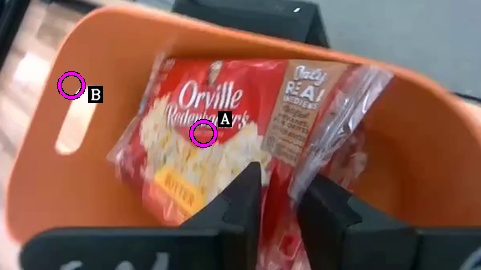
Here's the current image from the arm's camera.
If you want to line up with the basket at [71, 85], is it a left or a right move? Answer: I'm going with left.
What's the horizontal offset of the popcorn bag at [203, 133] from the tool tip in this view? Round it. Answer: Should be 4 centimeters to the left.
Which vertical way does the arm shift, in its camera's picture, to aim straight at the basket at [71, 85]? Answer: The answer is up.
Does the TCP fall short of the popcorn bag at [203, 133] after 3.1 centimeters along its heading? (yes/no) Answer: Yes.
